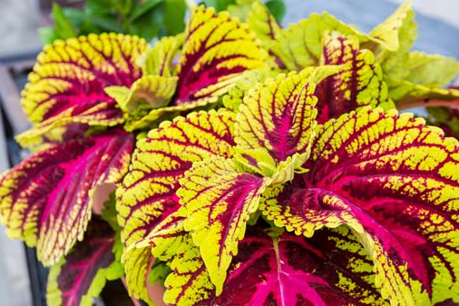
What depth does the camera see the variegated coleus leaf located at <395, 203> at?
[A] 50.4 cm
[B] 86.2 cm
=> A
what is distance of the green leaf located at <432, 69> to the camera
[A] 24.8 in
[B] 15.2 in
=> A
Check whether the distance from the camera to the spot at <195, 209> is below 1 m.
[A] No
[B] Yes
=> B
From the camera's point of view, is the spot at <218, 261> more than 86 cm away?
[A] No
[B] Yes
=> A
